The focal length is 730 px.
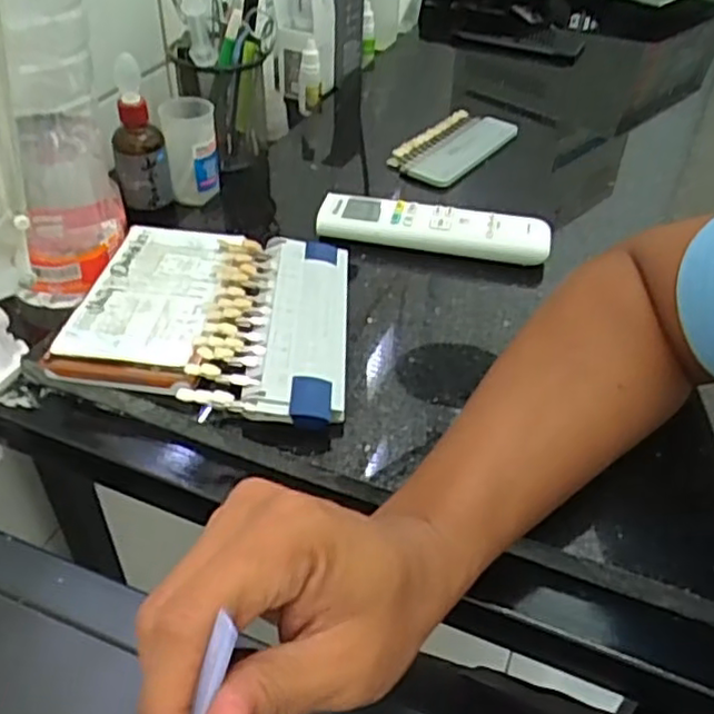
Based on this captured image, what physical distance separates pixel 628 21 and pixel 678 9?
0.133m

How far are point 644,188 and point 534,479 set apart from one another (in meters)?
1.463

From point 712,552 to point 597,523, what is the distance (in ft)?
0.183

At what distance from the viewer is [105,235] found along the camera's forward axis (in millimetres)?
516

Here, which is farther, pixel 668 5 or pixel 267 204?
pixel 668 5

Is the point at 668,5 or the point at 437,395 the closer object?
the point at 437,395

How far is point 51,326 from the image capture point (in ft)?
1.793

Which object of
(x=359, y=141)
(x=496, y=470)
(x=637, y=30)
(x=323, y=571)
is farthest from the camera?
(x=637, y=30)

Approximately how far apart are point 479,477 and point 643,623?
12.6 cm

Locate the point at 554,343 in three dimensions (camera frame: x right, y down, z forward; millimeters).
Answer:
(105, -7, 387)

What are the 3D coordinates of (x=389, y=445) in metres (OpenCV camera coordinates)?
(0.019, 0.051, 0.417)

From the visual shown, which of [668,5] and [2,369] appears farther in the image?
[668,5]

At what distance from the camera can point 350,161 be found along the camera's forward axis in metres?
0.938

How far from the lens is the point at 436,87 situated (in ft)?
3.447

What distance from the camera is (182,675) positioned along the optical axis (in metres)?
0.217

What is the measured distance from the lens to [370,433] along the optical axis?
1.390 ft

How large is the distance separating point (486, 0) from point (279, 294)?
2.641 ft

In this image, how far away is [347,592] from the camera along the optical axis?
0.251m

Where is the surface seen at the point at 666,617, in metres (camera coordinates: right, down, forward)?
(0.156, 0.131, 0.365)

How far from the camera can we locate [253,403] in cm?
41.5

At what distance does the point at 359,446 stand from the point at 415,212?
227mm

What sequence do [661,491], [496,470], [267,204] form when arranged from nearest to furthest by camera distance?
[496,470], [661,491], [267,204]

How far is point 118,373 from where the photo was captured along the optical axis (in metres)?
0.435
